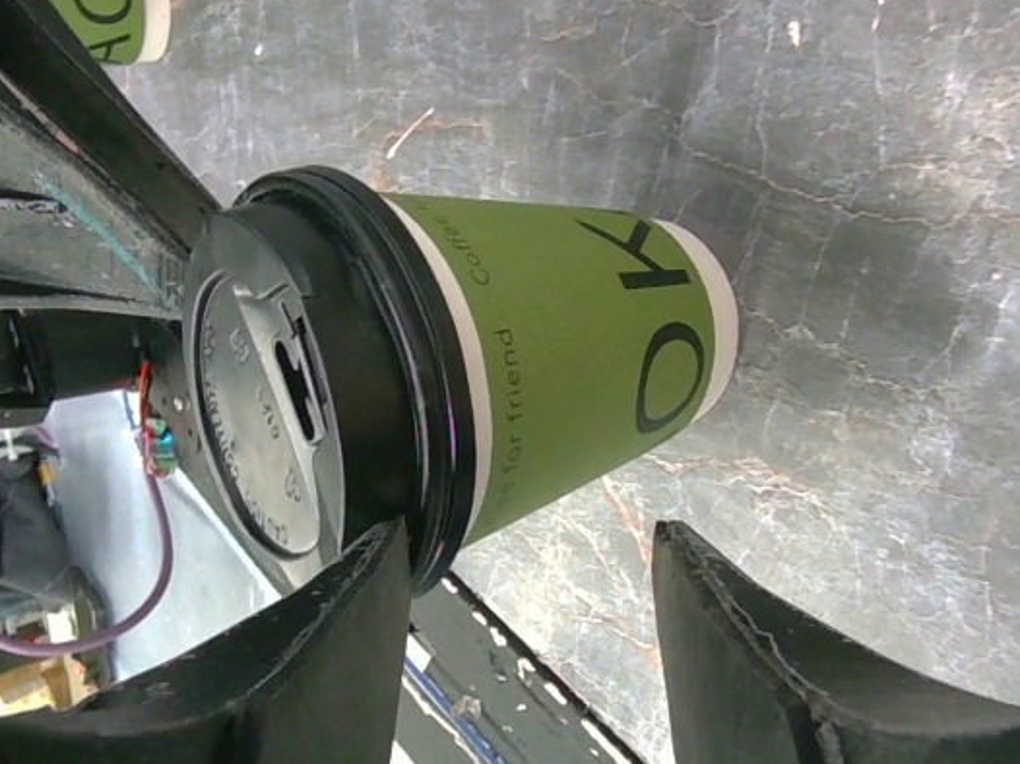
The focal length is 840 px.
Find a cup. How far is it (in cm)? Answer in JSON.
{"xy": [456, 348], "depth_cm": 15.0}
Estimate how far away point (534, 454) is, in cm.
16.8
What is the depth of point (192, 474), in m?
0.543
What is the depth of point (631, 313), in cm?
18.5
